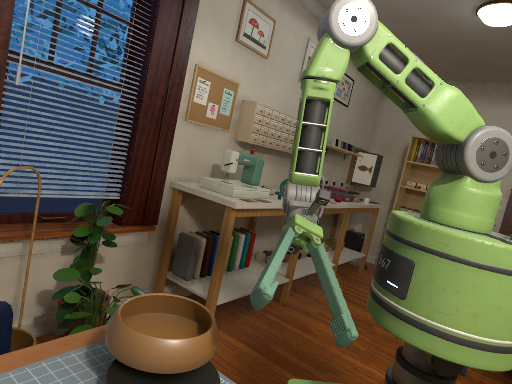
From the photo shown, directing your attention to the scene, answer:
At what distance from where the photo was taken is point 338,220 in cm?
474.9

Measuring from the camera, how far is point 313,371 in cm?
214.5

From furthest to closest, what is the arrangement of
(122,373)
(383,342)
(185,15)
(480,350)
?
(383,342) → (185,15) → (480,350) → (122,373)

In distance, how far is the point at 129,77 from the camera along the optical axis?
7.050 feet

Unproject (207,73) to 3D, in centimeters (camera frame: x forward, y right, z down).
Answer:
(243.0, -32.4, -79.1)

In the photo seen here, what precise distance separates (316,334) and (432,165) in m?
2.816

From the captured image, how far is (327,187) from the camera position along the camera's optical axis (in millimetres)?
3819

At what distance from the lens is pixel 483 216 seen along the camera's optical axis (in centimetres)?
79.2

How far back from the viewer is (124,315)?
2.284 ft

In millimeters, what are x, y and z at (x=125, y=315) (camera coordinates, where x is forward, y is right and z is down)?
(699, -251, 237)

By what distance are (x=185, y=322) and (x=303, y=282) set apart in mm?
3079

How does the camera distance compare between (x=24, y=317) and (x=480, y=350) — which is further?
(x=24, y=317)

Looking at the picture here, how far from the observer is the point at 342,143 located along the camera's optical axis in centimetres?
424.2

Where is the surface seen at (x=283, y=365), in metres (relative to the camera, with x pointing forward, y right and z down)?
(2.140, 0.162, 1.020)

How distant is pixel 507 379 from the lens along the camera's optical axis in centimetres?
256.8

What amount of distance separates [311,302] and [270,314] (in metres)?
0.567

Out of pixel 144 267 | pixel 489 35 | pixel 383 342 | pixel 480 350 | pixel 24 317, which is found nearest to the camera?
pixel 480 350

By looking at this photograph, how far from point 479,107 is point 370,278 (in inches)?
97.80

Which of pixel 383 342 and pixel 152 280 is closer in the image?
pixel 152 280

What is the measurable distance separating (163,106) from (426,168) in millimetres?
3783

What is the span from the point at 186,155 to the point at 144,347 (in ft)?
6.521

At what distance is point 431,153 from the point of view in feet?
14.798

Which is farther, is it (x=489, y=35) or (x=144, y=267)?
(x=489, y=35)
